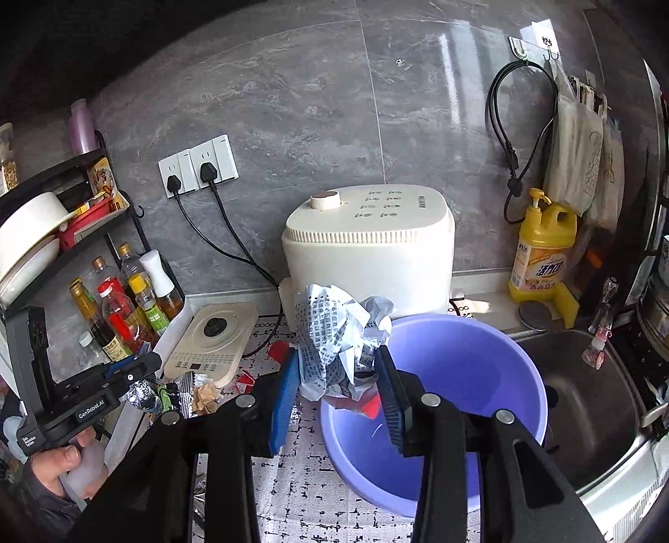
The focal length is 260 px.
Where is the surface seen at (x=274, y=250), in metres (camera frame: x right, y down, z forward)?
(-0.121, -0.072, 0.505)

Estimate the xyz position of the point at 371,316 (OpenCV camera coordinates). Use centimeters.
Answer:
(2.0, 1.6, 13.6)

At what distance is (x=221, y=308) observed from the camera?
1.833 ft

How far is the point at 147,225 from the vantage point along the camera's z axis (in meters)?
0.479

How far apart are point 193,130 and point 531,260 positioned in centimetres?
68.6

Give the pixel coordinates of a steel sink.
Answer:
[594,405]

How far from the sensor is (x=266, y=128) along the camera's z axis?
368 mm

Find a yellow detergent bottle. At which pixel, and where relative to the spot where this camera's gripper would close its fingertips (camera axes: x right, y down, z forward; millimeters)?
(544, 251), offset (396, -103, 235)

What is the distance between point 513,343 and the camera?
0.200 m

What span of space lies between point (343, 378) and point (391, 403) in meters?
0.042

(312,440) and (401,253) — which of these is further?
(312,440)

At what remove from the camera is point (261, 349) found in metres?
0.478

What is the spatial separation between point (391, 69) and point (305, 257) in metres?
0.345

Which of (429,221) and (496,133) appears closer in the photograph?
(429,221)

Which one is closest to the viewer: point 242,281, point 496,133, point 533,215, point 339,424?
point 339,424

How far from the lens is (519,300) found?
44.1 cm

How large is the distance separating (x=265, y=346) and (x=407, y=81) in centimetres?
52.9

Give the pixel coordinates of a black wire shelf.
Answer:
(64,260)

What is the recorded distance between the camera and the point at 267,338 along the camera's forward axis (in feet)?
1.498

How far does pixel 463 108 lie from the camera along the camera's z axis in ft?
1.045
